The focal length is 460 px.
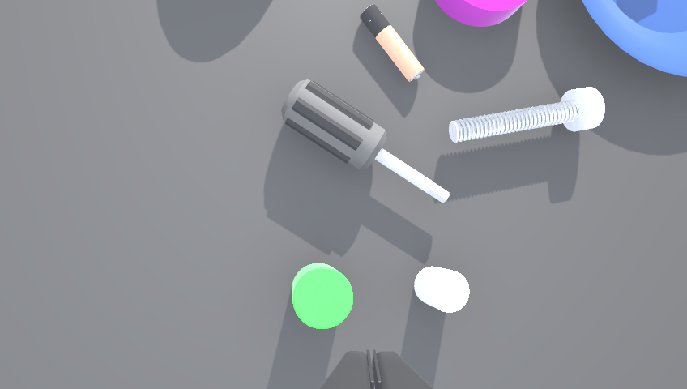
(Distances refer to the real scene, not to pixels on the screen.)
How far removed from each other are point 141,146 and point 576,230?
0.238 metres

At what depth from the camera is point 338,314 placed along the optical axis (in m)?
0.205

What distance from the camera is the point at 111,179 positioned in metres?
0.228

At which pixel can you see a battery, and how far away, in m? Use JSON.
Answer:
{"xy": [391, 43], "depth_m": 0.243}

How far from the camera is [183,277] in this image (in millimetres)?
229

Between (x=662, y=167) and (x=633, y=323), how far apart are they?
92 millimetres

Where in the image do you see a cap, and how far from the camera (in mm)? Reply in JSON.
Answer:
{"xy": [441, 288], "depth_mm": 219}

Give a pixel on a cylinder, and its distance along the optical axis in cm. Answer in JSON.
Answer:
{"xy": [322, 296], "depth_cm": 20.5}

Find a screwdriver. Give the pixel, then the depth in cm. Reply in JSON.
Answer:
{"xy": [347, 133], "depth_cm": 21.9}

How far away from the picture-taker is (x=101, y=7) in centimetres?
23.5

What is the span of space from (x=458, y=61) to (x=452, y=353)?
0.159m

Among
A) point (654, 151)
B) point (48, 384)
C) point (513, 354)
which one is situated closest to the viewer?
point (48, 384)

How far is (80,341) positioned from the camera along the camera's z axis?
220mm

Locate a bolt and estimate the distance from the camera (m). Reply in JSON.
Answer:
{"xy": [568, 111], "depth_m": 0.245}

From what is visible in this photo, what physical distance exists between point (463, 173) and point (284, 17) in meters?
0.128

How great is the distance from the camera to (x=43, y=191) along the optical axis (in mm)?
224

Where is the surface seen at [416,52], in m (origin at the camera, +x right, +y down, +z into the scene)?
(0.041, -0.079, 0.255)

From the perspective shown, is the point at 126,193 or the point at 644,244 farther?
the point at 644,244

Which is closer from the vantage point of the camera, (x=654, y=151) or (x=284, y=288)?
(x=284, y=288)

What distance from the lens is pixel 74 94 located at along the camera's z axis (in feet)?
0.752

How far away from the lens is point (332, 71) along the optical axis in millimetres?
247

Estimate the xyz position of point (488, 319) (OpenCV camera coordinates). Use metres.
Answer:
(0.078, 0.067, 0.247)
